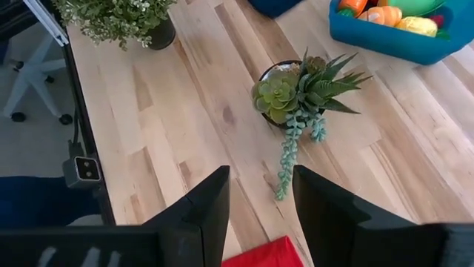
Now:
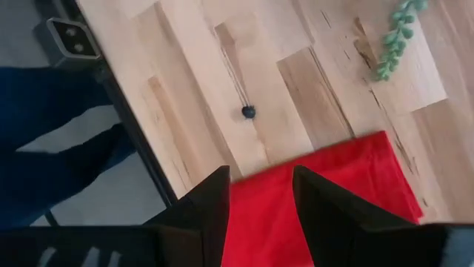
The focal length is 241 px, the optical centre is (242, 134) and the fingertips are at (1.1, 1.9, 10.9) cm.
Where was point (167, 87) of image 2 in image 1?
[142, 203]
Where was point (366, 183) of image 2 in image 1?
out of view
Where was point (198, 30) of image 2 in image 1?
[168, 165]
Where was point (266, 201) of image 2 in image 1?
out of view
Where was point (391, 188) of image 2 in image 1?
out of view
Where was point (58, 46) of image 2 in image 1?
[76, 173]
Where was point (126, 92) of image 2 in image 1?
[112, 204]
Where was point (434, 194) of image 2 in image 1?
out of view
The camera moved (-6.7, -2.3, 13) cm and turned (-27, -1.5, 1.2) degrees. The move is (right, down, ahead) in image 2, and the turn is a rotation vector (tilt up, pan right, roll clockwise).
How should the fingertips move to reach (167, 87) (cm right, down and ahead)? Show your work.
Same point in image 1: (142, 203)
Lens distortion: small, but there's too little parallax to triangulate reliably
Estimated depth: about 28.4 cm
Right of the camera = (x - centre x) * depth / focal length = (167 - 242) * 28.4 / 241 = -8.8 cm
Down from the camera = (y - centre y) * depth / focal length = (87 - 134) * 28.4 / 241 = -5.5 cm
From the fingertips = (right, down, depth) - fingertips = (-8.8, -5.5, 28.4) - (1.1, 1.9, 10.9) = (-9.9, -7.4, 17.5) cm
If I closed now, would that point be between the fingertips? no
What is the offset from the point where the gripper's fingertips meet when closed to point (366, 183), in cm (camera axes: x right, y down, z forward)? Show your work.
Same point in image 1: out of view, so can't triangulate
Estimated depth: about 24.1 cm
Right of the camera: about 12.6 cm
Down from the camera: about 5.0 cm
From the fingertips = (right, down, depth) - fingertips = (12.6, 5.0, 24.1) - (1.1, 1.9, 10.9) = (11.5, 3.1, 13.2) cm
If I closed now, would that point be between the fingertips? no
